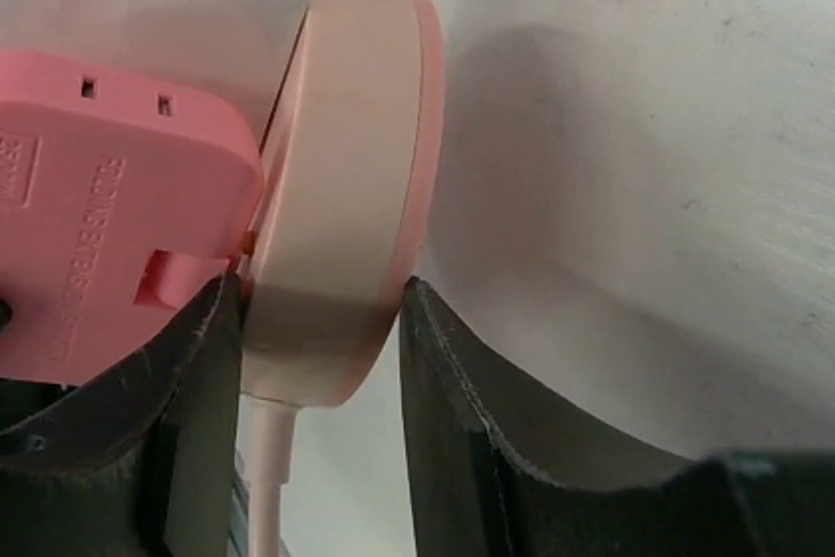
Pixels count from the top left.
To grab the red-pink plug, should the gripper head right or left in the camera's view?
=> left
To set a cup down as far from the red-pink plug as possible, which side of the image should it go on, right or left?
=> right
